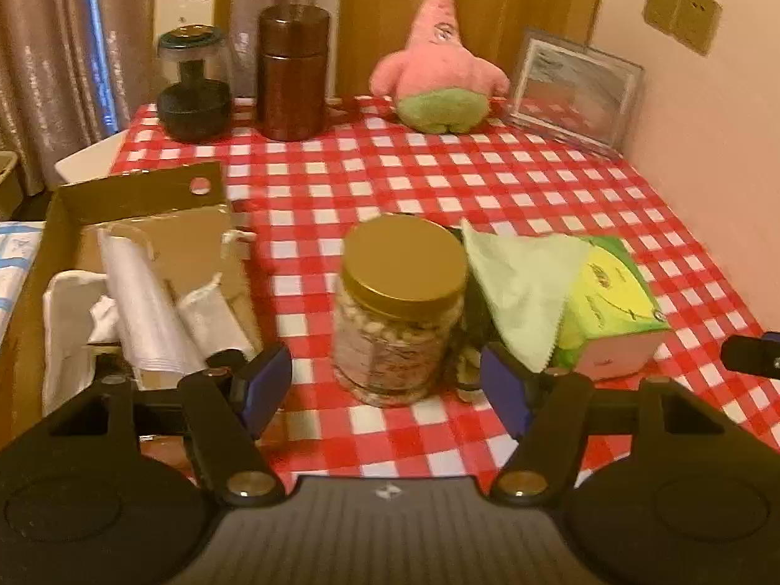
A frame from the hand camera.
Suppose a lens blur is added that grows stronger with distance from the camera. Which of the pink starfish plush or the gold-lidded jar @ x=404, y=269 would be more blurred? -> the pink starfish plush
Comparing closeness to the camera, which of these claims is accurate: the brown canister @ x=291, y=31 is nearer or the gold-lidded jar is nearer? -> the gold-lidded jar is nearer
For the cardboard box @ x=611, y=331 to come late in a sideways sweep across the picture, which side should the sweep start on, left or right? -> left
If the aim is to nudge the pink starfish plush so it ends up nearer the brown canister, should the gripper contact the pink starfish plush on its right or left side from the camera's perspective? -> right
Would denying that the brown canister is to the left of the pink starfish plush be a mistake? -> yes
In photo terms, if a rope tied to the cardboard box @ x=611, y=331 is pulled leftwards, does the cardboard box @ x=611, y=331 move away from the centre or toward the centre? -> toward the centre
